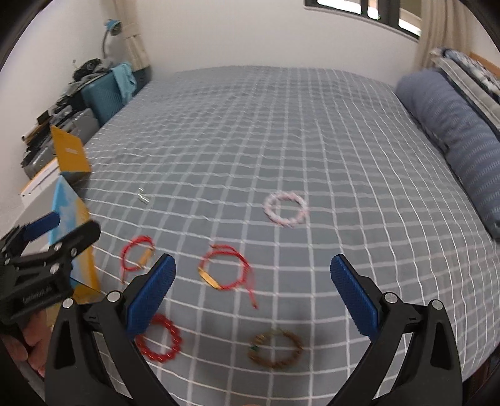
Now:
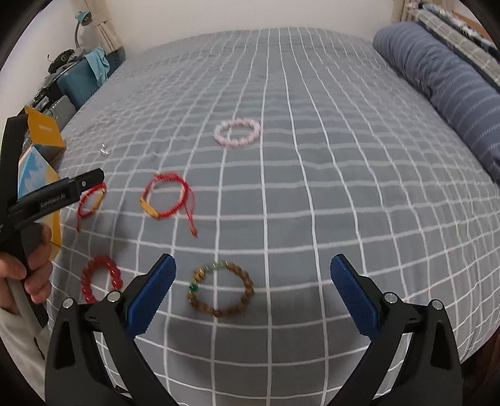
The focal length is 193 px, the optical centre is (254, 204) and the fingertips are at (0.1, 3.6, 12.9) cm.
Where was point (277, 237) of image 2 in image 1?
[322, 311]
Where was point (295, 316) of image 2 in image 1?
[331, 365]
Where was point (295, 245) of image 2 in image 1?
[335, 316]
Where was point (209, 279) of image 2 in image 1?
[268, 342]
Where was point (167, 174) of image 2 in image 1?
[223, 246]
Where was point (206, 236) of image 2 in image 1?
[265, 308]
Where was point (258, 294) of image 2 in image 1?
[306, 351]
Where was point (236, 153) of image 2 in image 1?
[286, 231]
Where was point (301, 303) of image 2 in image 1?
[335, 356]
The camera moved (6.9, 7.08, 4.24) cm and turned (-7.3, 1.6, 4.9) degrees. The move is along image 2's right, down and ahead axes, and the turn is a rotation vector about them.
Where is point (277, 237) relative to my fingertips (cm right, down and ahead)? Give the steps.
Same point in image 1: (322, 311)
Lens distortion: too large to triangulate
Estimated depth ≈ 18.9 cm
Right of the camera = (x − centre x) × depth ÷ focal length = (277 − 254) × 18.9 ÷ 193 = 2.3 cm
Down from the camera = (y − centre y) × depth ÷ focal length = (237 − 204) × 18.9 ÷ 193 = 3.2 cm
From the fingertips = (right, down, depth) − fingertips = (2.3, 3.2, 18.9) − (0.1, 3.6, 12.9) = (2.2, -0.4, 6.0) cm
Between the fingers? no
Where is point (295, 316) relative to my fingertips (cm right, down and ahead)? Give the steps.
Same point in image 1: (331, 365)
Lens distortion: too large to triangulate
Estimated depth ≈ 14.8 cm
Right of the camera ≈ 3.6 cm
Down from the camera ≈ 10.0 cm
From the fingertips = (right, down, depth) − fingertips = (3.6, 10.0, 14.8) − (0.1, 3.6, 12.9) = (3.5, 6.4, 1.9) cm
Between the fingers? no
